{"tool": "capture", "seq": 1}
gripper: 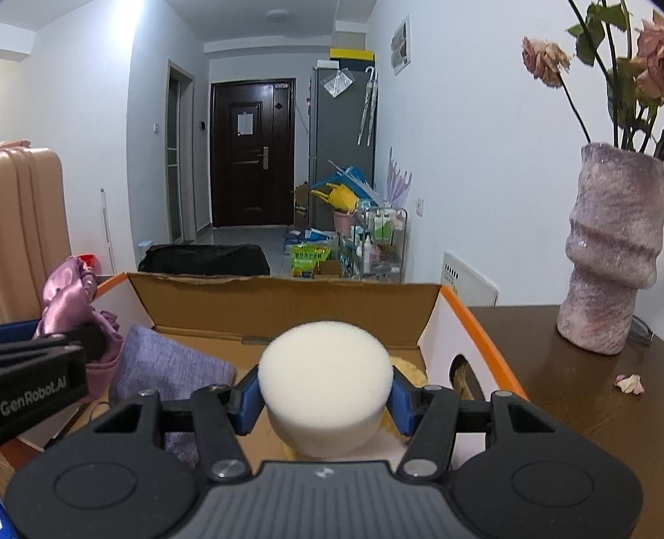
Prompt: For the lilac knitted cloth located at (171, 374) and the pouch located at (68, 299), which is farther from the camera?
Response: That's the lilac knitted cloth.

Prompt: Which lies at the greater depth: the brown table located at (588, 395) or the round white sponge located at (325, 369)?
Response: Farther: the brown table

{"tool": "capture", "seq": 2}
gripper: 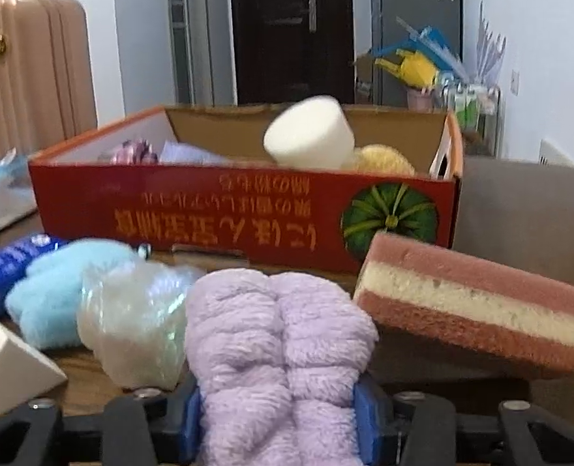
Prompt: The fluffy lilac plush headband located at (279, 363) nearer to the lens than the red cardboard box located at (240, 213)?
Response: Yes

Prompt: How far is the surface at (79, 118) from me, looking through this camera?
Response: 58.8cm from the camera.

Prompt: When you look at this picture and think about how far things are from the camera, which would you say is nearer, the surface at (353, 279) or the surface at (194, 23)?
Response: I'd say the surface at (353, 279).

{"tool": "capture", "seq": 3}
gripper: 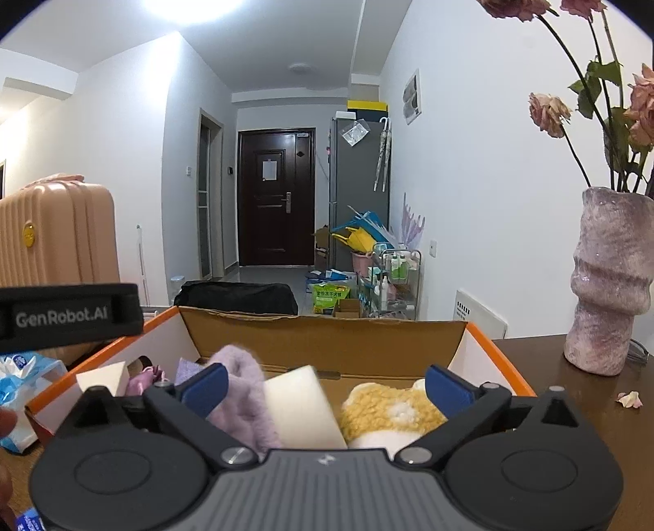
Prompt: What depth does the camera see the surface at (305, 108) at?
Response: Estimated at 391.9cm.

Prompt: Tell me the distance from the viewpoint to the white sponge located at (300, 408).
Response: The camera is 15.3cm from the white sponge located at (300, 408).

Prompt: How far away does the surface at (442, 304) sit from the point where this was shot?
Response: I'd estimate 148.1cm.

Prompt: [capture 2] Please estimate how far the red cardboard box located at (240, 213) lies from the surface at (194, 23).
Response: Approximately 394.9cm.

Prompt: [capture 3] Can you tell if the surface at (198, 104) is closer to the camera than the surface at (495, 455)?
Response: No

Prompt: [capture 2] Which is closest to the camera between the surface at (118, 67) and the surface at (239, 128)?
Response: The surface at (239, 128), I think.

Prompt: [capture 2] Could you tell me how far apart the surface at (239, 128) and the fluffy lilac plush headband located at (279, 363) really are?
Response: Just about 44.3cm.

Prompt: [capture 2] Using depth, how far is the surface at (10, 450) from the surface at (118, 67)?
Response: Straight line: 291.9cm.

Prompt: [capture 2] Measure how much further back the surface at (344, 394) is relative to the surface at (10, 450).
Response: 4.7cm behind.

